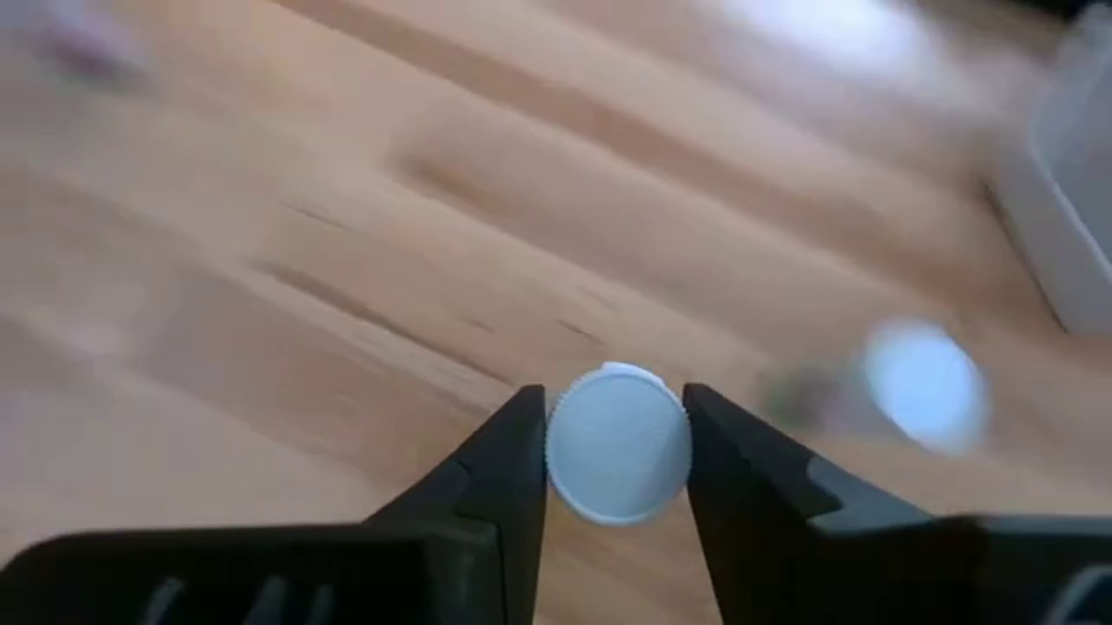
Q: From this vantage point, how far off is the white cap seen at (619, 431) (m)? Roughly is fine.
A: About 0.09 m
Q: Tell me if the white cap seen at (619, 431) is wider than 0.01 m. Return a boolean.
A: True
